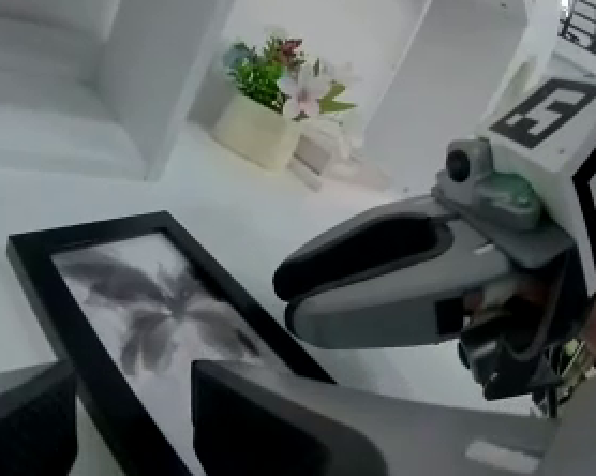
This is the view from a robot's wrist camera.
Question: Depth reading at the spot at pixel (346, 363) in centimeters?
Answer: 23.6

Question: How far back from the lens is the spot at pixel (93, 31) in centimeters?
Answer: 31.3

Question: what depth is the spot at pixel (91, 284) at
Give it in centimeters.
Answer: 13.3

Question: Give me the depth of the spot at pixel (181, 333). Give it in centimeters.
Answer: 14.9

